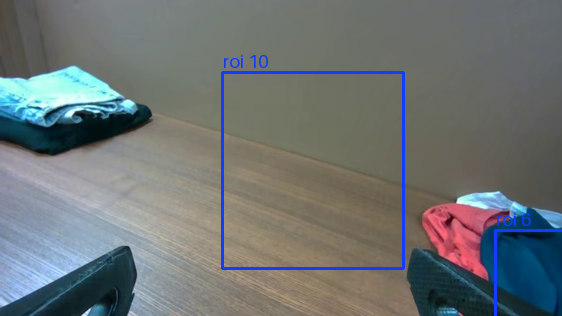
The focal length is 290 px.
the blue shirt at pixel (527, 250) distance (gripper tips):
0.450 metres.
